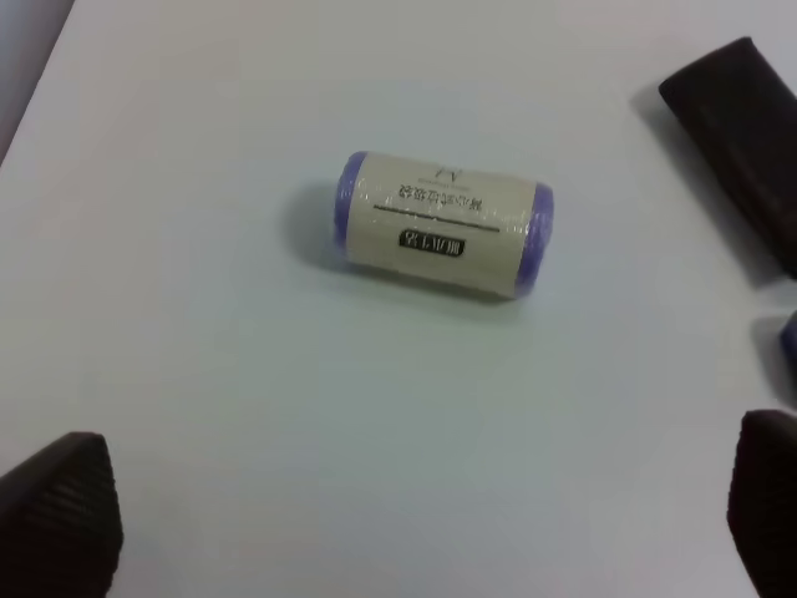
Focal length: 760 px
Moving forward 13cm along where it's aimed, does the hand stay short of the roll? yes
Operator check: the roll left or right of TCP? right
